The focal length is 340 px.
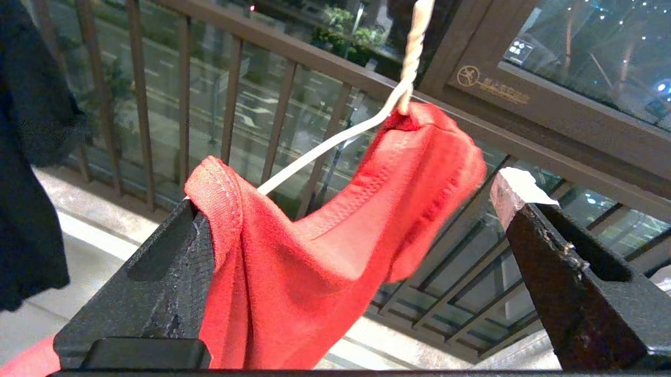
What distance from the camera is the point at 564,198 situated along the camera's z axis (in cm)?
74.6

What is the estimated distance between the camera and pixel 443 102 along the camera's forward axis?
0.70 metres

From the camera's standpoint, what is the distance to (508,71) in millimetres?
644

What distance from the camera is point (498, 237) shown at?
87.8 cm

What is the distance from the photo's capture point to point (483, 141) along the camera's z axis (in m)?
0.69

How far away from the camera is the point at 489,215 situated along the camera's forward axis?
84.9 cm
